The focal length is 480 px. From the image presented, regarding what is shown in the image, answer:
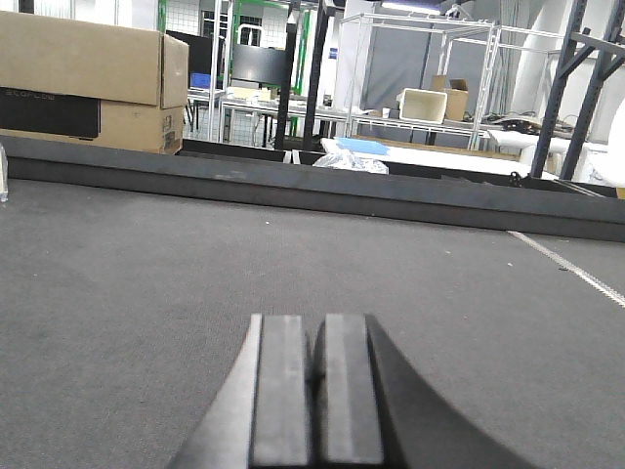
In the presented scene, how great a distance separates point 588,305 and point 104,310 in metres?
0.597

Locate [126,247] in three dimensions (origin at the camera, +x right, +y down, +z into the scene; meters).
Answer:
(-0.246, 0.039, 0.644)

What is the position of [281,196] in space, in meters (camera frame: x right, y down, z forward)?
(-0.057, -0.041, 0.920)

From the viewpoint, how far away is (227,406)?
0.087 m

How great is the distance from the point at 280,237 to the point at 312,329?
0.884 feet

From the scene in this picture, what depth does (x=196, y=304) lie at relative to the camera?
51.9 centimetres

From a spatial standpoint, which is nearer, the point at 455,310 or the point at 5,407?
the point at 5,407

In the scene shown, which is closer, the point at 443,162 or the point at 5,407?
the point at 5,407

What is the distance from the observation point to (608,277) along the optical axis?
75.4 centimetres

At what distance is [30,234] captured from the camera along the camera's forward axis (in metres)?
0.646

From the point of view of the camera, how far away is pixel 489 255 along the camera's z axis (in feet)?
2.624

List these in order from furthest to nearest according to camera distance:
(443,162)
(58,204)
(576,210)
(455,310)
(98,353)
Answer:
1. (443,162)
2. (576,210)
3. (58,204)
4. (455,310)
5. (98,353)

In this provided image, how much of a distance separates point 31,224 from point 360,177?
1.797 feet

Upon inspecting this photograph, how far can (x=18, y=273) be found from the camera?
0.535 metres

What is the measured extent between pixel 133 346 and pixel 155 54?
0.616m

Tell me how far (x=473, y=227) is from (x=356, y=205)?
0.782 ft

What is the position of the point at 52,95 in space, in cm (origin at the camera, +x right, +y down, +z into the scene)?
(-46.8, -22.2, 87.8)

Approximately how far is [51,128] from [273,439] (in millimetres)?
964

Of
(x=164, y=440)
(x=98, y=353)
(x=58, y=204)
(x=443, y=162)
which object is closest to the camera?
(x=164, y=440)

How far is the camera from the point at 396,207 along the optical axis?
938mm

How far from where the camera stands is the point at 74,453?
30.8 centimetres

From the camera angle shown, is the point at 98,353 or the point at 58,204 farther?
the point at 58,204

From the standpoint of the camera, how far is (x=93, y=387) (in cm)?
37.2
